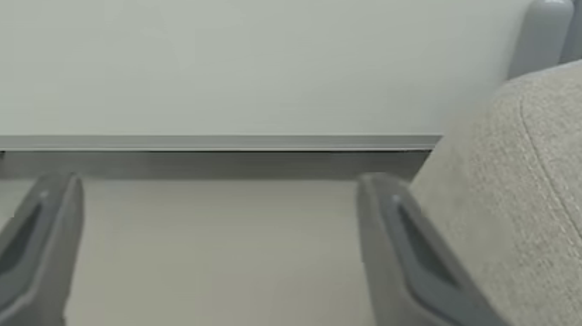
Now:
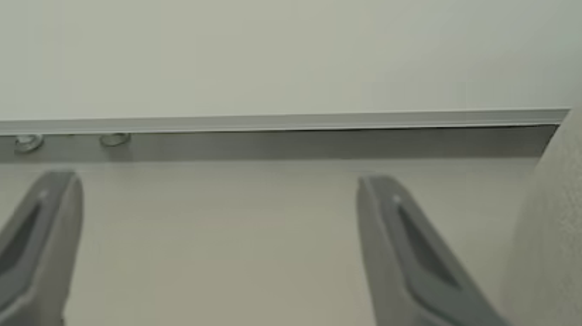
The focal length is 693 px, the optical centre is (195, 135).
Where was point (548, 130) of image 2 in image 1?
[419, 159]
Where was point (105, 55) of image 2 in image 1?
out of view
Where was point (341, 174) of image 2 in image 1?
[221, 195]
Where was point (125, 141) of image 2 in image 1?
out of view
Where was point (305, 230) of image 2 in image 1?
[181, 255]
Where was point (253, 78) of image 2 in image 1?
[129, 96]
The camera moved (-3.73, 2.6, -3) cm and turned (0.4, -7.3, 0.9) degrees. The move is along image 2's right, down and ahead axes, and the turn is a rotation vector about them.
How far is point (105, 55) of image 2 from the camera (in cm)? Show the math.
Same point in image 1: out of view, so can't triangulate
Depth by eye ≈ 70.0 cm
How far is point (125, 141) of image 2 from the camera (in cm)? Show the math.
Same point in image 1: out of view, so can't triangulate
Depth by eye ≈ 84.9 cm
